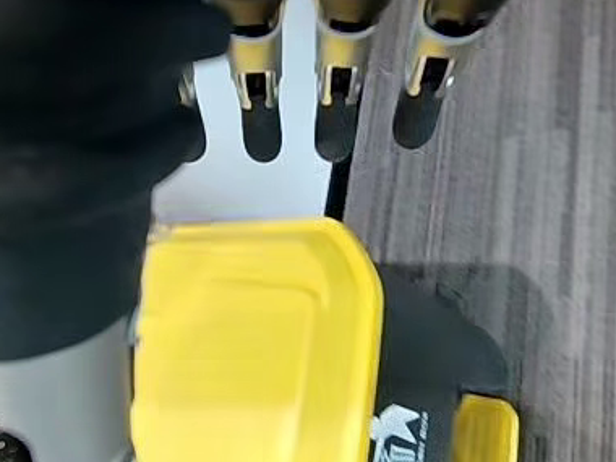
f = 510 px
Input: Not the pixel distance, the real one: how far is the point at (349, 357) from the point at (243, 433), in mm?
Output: 101 mm.
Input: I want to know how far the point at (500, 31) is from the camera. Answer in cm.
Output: 83.8 cm.
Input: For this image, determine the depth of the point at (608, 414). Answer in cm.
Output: 61.0 cm.
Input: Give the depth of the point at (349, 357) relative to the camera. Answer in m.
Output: 0.344 m.
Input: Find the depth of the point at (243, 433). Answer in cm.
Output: 36.7 cm.
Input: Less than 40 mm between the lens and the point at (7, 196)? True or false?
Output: False.
